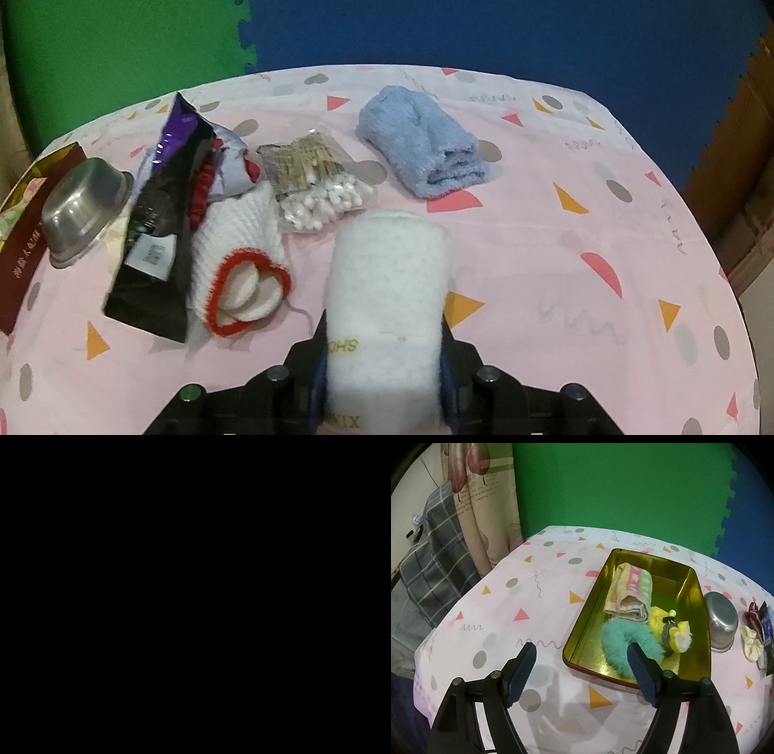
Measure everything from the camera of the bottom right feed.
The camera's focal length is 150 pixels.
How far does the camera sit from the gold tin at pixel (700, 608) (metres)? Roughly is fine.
Approx. 0.18 metres.
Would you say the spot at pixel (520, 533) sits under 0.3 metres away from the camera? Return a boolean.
False
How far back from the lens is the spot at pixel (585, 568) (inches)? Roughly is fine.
Approx. 12 inches.
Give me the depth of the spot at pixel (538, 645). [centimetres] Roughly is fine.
Approx. 20 centimetres.
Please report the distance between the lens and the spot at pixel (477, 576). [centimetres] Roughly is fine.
Approx. 61 centimetres.
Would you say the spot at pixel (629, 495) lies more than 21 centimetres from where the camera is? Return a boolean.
True
